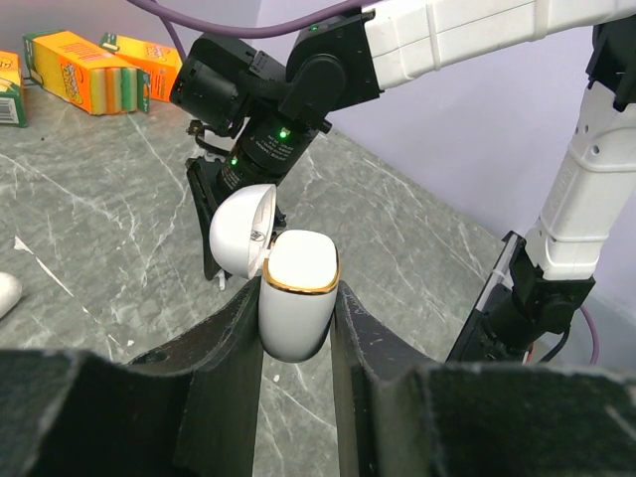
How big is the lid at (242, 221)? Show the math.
Actual size ≈ 3.1 cm
Edge pixels: (234, 274), (248, 186)
Apparent size = √((248 - 234)² + (274 - 186)²) = 89 px
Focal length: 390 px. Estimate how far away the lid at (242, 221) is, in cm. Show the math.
Distance from the camera = focal length · actual size / apparent size = 390 · 3.1 / 89 = 13.6 cm
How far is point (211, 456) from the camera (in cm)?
7.2
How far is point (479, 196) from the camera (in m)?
0.757
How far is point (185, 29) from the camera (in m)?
0.769
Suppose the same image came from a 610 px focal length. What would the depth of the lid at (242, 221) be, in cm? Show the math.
Distance from the camera = focal length · actual size / apparent size = 610 · 3.1 / 89 = 21.2 cm
